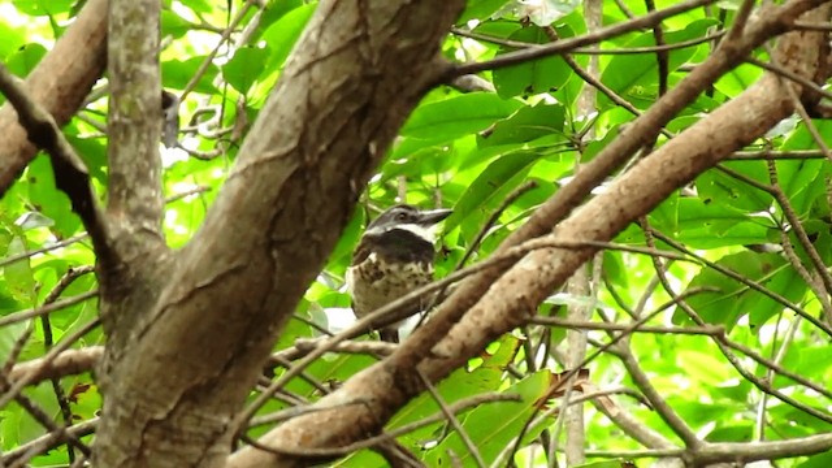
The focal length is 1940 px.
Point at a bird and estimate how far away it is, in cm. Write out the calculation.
Location: (393, 260)
Opposite edges: (360, 317), (419, 209)
Size in pixels = √((419 - 360)² + (317 - 209)²) = 123 px
True size ≈ 8.7 cm
Depth = focal length · true size / size in pixels = 1940 · 8.7 / 123 = 137.2 cm
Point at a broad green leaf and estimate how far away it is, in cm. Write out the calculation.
Location: (741, 293)
Opposite edges: (674, 313), (796, 273)
Size in pixels = √((796 - 674)² + (313 - 273)²) = 128 px
True size ≈ 8.5 cm
Depth = focal length · true size / size in pixels = 1940 · 8.5 / 128 = 128.8 cm
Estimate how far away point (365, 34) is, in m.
0.80
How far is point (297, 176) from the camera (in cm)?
81.2
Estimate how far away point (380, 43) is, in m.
0.80
